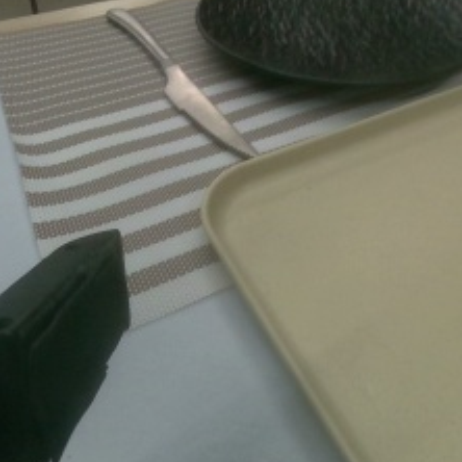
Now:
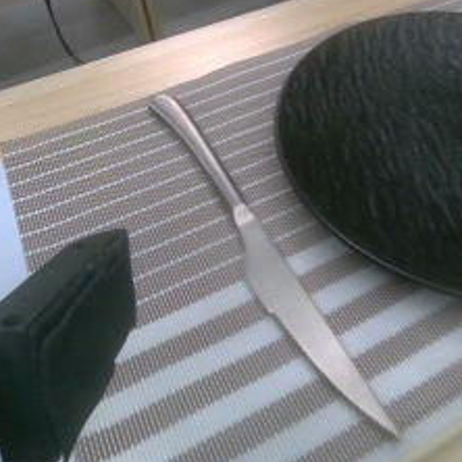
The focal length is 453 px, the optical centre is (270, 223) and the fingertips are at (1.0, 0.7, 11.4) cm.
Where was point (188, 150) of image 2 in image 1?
[133, 38]
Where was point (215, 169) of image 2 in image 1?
[152, 45]
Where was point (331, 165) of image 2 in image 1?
[237, 34]
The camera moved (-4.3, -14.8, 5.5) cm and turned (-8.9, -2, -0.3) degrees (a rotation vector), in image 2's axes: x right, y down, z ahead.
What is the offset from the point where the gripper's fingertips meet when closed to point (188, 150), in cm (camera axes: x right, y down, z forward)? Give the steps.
Match in image 1: (133, 38)
Lens distortion: small
Corrected for the turn = (133, 38) rotated by (8.9, 2, 0.3) degrees = (141, -49)
Shift in y = -49 - 150 = -199 px
Pixels from centre = -49 - 223 = -272 px
Depth = (focal length * move down - pixels from centre * move ahead) / shift = (453 * (-14.8) - (-272) * 5.5) / (-199) = (-6704.4 - (-1496)) / (-199) = -5208.4 / (-199) = 26.2 cm
Right of the camera = (x - centre x) * depth / focal length = (188 - 270) * 26.2 / 453 = -4.7 cm
Down from the camera = (y - centre y) * depth / focal length = (150 - 223) * 26.2 / 453 = -4.2 cm
From the fingertips = (right, down, depth) - fingertips = (-4.7, -4.2, 26.2) - (1.0, 0.7, 11.4) = (-5.7, -4.9, 14.8) cm
Between the fingers? no
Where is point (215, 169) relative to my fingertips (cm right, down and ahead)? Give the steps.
Match in image 1: (152, 45)
Lens distortion: small
Corrected for the turn = (152, 45) rotated by (8.9, 2, 0.3) degrees = (161, -41)
Shift in y = -41 - 169 = -210 px
Pixels from centre = -41 - 223 = -264 px
Depth = (focal length * move down - pixels from centre * move ahead) / shift = (453 * (-14.8) - (-264) * 5.5) / (-210) = (-6704.4 - (-1452)) / (-210) = -5252.4 / (-210) = 25.0 cm
Right of the camera = (x - centre x) * depth / focal length = (215 - 270) * 25.0 / 453 = -3.0 cm
Down from the camera = (y - centre y) * depth / focal length = (169 - 223) * 25.0 / 453 = -3.0 cm
From the fingertips = (right, down, depth) - fingertips = (-3.0, -3.0, 25.0) - (1.0, 0.7, 11.4) = (-4.0, -3.7, 13.6) cm
Between the fingers? no
